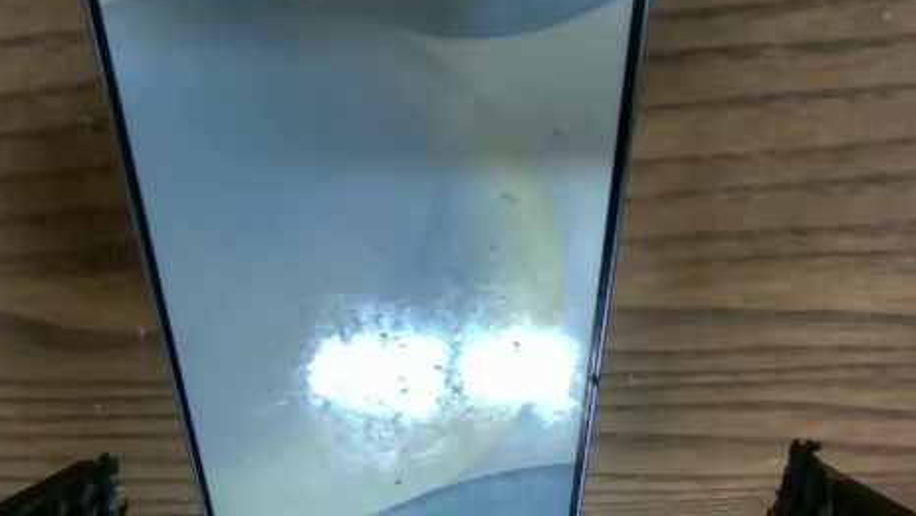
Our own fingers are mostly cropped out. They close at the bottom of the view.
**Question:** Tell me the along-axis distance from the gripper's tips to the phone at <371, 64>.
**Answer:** roughly 2.1 centimetres

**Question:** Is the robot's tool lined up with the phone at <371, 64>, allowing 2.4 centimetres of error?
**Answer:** no

